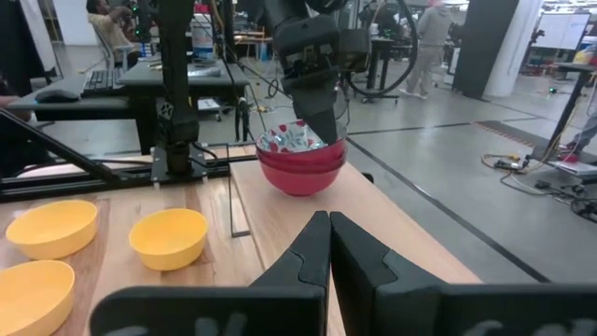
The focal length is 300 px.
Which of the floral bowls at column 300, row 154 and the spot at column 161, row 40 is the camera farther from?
It's the spot at column 161, row 40.
